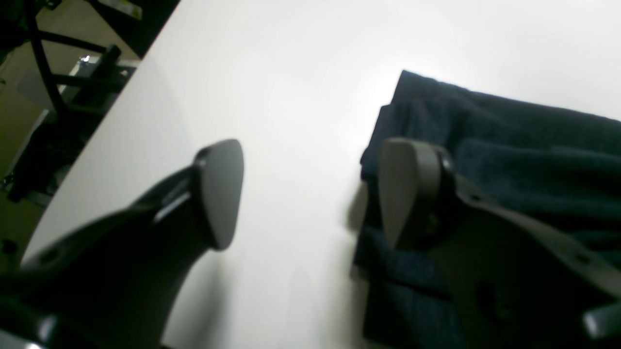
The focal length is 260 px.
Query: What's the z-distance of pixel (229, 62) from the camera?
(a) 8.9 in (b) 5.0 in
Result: (a)
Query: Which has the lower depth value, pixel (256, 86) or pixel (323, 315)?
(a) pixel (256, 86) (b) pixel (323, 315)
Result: (b)
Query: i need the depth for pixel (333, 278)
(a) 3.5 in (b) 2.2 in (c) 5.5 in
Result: (c)
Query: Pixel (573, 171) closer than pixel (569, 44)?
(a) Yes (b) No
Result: (a)
